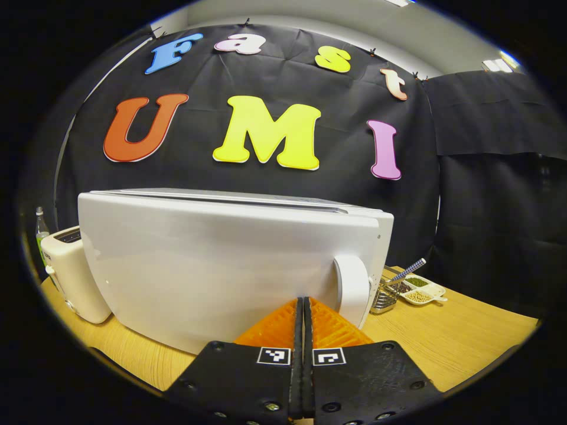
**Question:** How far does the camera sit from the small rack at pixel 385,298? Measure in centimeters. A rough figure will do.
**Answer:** I'd say 31cm.

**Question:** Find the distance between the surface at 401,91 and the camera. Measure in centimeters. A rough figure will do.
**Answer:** That's 64cm.

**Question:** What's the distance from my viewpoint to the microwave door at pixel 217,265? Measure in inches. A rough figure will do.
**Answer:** The camera is 5in from the microwave door at pixel 217,265.

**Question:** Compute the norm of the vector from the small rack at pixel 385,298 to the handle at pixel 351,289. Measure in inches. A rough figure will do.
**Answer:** Looks like 11in.

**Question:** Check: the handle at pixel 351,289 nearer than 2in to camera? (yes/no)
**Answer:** no

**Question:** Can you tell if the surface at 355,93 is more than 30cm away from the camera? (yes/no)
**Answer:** yes

